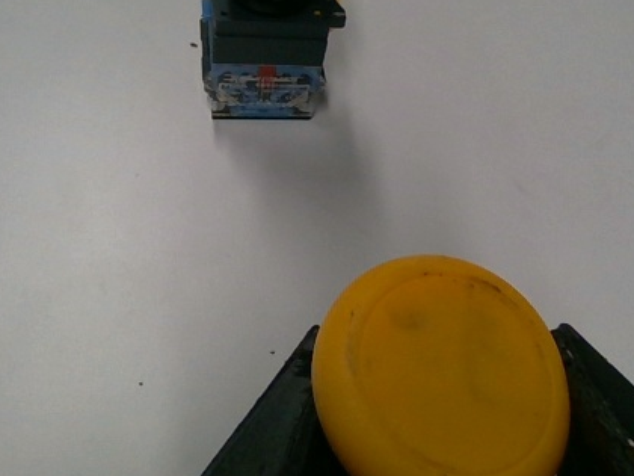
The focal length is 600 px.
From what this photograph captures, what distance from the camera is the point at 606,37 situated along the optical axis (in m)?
0.247

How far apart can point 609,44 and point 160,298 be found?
0.696ft

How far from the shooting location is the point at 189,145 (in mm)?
182

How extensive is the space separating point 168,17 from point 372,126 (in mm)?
79

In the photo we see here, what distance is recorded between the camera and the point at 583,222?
7.56 inches

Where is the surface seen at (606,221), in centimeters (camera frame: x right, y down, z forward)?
(9.7, -0.6, 19.4)

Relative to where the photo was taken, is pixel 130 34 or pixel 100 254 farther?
pixel 130 34

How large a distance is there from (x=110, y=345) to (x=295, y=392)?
82mm

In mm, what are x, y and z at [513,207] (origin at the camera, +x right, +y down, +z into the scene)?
(64, -10, 190)

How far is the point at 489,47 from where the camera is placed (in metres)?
0.229

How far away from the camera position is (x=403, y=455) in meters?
0.070

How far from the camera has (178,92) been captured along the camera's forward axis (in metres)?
0.191

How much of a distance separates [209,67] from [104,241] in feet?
0.187

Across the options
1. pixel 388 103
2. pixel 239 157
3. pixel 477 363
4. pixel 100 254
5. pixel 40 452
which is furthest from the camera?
pixel 388 103

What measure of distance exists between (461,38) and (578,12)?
0.223 ft

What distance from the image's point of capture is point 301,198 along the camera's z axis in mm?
179

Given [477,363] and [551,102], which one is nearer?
[477,363]

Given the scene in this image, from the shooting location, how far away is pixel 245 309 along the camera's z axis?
6.24 inches

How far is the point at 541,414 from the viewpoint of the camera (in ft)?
0.250

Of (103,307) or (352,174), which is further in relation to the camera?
(352,174)

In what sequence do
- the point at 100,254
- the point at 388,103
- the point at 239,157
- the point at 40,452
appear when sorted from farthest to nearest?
1. the point at 388,103
2. the point at 239,157
3. the point at 100,254
4. the point at 40,452

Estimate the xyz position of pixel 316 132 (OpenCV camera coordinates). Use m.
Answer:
(0.000, -0.034, 0.193)
